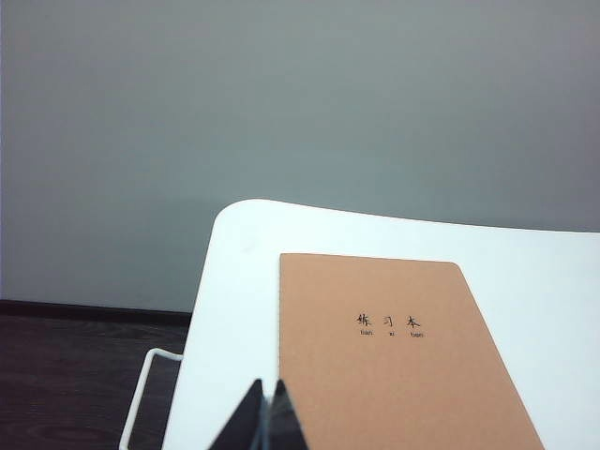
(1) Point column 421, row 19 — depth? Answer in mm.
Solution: 671 mm.
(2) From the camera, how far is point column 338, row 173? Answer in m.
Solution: 0.859 m.
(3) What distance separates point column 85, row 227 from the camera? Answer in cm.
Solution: 95.4 cm.
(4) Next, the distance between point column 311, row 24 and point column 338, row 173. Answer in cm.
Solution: 28.6 cm.
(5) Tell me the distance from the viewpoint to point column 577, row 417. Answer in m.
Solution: 0.313 m.
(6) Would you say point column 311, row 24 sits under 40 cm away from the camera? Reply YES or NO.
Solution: NO.
